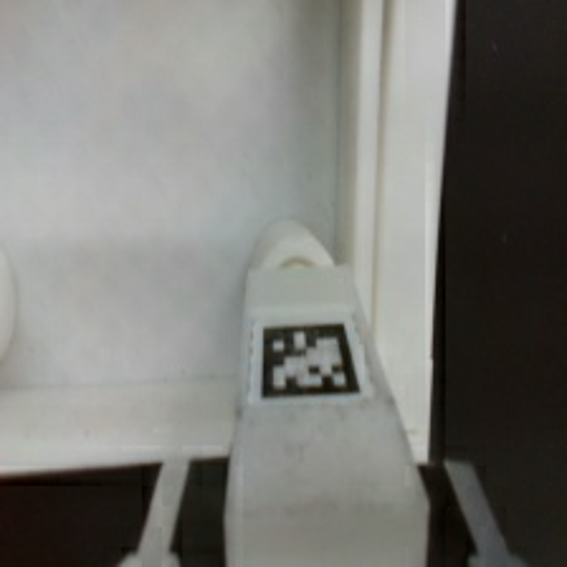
How far away does the point at (x=24, y=36) sit from the point where this was shot (mm)? Leave out the unit.
=> 133
How far is the point at (x=46, y=459) from where the picture was taken (mm)? Leave out the unit.
=> 132
How far from the camera would you say the point at (x=337, y=170) is (mm)? Leave out the unit.
=> 154
Is it the point at (x=261, y=143) or the point at (x=532, y=386) that's farther from the camera?
=> point at (x=532, y=386)
How far does the point at (x=18, y=527) lie from the point of view of this shot (mm)? Leave out the unit.
=> 155
